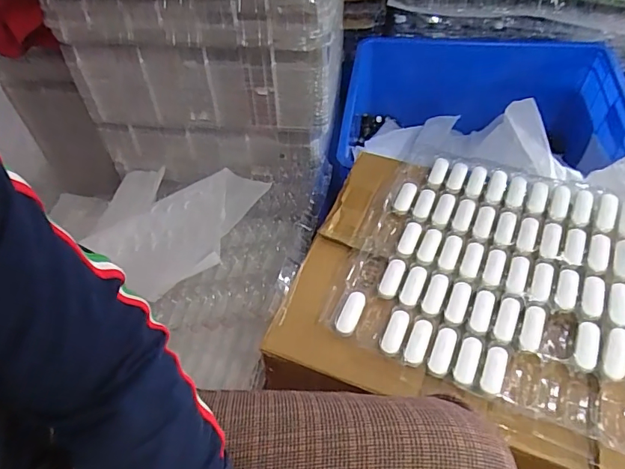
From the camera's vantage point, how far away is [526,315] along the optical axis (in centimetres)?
60.7

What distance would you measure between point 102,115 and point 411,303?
677 mm

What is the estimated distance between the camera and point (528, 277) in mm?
638

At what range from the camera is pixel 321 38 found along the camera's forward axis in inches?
28.14

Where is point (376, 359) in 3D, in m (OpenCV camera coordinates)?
(0.080, 0.156, 0.574)

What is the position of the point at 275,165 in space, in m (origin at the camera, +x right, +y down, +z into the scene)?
(-0.076, -0.138, 0.924)

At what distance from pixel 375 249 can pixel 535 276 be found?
21.9 centimetres

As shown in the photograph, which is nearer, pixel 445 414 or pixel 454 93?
pixel 445 414

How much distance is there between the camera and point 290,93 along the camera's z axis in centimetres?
79.0

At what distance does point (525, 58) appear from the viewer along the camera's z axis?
3.839 feet

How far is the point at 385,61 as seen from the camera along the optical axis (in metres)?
1.214

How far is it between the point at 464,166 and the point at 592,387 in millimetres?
369

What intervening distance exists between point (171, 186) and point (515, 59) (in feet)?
2.975

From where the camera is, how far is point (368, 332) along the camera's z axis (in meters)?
0.598

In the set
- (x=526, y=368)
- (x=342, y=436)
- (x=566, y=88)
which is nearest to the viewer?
(x=342, y=436)

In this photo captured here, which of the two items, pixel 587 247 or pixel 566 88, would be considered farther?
pixel 566 88

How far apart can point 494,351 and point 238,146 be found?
58.5 cm

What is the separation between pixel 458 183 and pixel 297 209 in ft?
0.875

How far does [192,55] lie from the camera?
75.7 cm

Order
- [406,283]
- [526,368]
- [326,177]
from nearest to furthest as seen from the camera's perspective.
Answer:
[526,368] → [406,283] → [326,177]

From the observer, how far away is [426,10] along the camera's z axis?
1.107 metres

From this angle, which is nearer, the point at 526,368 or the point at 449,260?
the point at 526,368

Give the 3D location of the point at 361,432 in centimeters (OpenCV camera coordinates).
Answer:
(3.6, 14.4, 33.6)
